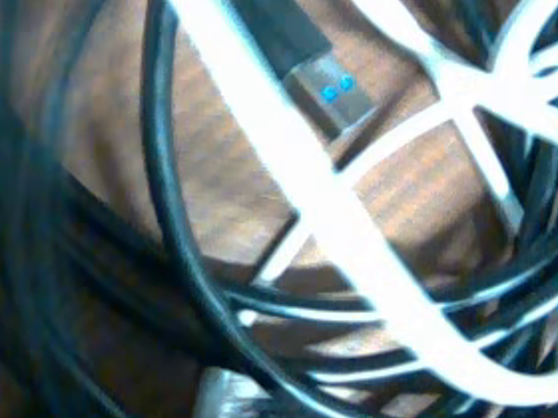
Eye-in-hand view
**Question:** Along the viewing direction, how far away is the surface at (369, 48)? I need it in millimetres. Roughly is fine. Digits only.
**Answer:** 124

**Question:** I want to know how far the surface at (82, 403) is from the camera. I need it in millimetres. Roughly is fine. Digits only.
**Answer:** 94

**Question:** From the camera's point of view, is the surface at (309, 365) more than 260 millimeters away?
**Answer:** No.

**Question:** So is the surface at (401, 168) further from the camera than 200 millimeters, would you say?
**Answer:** No.

